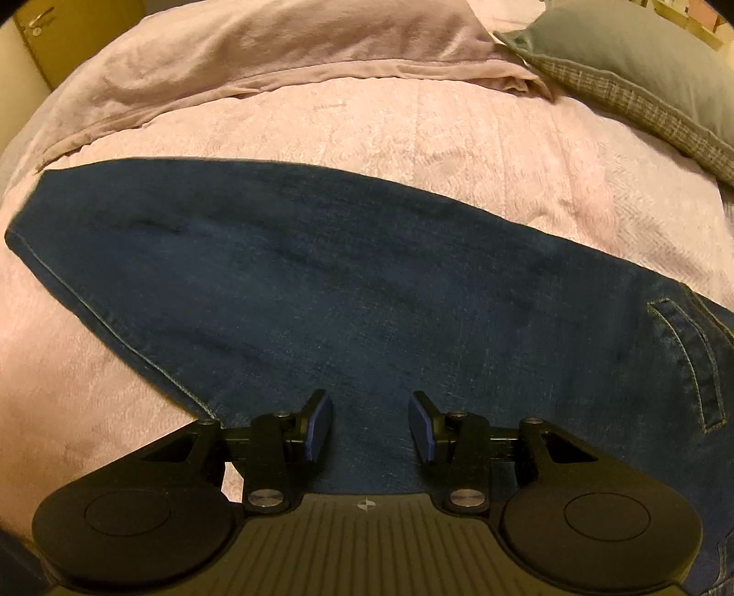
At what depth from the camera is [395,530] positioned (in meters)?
0.051

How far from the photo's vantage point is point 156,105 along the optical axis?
30.3 centimetres

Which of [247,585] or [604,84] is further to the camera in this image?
[604,84]

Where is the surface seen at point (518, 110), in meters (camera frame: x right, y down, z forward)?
(0.137, -0.184, 0.230)

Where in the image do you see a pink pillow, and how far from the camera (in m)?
[275,58], 0.278 m

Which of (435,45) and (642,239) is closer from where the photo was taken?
(642,239)

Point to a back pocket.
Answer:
[687,358]

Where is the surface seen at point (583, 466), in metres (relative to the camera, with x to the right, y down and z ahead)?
(0.050, 0.032, 0.060)

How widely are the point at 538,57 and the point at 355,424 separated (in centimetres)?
35.1

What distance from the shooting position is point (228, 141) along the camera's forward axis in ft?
0.823

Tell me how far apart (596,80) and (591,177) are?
5.32 inches

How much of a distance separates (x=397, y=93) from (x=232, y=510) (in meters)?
0.312

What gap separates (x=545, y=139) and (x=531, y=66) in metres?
0.113

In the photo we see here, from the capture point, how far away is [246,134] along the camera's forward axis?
25.0 centimetres

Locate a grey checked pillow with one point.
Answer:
(642, 69)

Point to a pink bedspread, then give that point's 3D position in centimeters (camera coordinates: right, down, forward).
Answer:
(459, 146), at (7.1, -12.6, 21.3)

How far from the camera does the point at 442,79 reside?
25.9cm

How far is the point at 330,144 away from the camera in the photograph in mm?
227

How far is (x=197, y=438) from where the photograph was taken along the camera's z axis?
79 millimetres

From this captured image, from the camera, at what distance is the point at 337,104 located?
0.252 meters

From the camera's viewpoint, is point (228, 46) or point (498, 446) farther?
point (228, 46)
